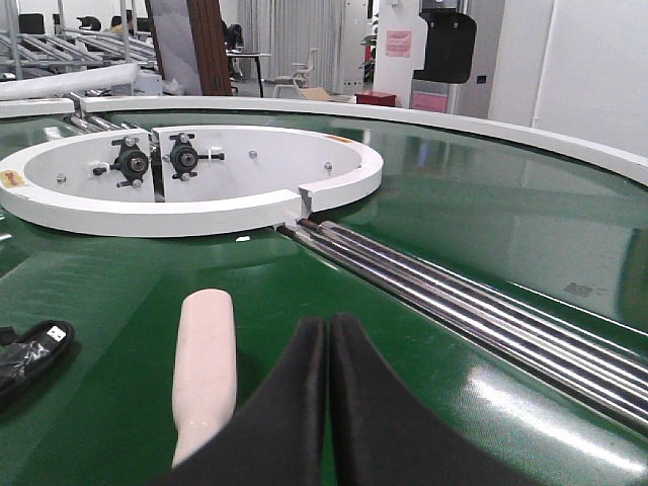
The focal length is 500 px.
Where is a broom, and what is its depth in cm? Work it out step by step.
Location: (205, 366)
Endpoints: (173, 378), (237, 378)
Apparent size = 237 - 173 = 64 px
Actual size ≈ 3.9 cm
Depth = focal length · actual size / apparent size = 500 · 3.9 / 64 = 30.5 cm
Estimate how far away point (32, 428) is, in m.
0.334
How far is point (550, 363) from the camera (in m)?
0.417
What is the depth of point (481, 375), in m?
0.400
